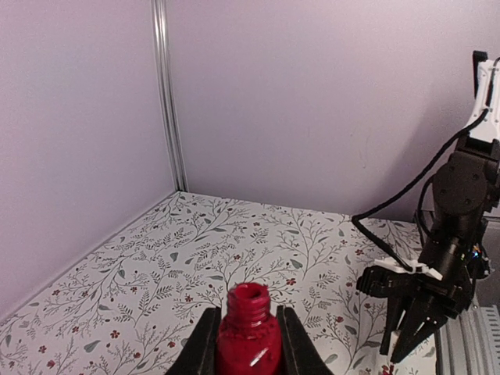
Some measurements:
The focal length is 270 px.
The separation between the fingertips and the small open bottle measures 3 cm.
